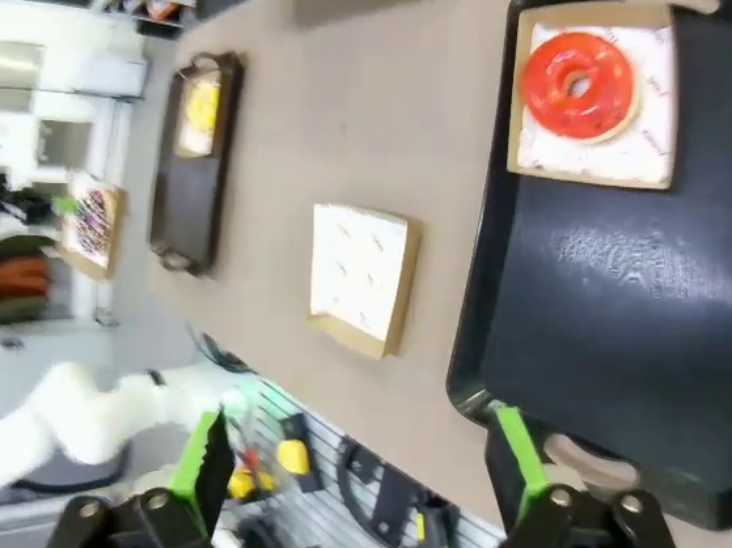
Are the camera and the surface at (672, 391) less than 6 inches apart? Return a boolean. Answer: False
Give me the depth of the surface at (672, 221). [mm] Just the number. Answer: 298
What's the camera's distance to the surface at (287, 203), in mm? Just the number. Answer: 621
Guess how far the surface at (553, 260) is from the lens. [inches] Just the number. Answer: 14.4
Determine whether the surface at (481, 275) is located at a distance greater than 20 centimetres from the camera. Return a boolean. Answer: True
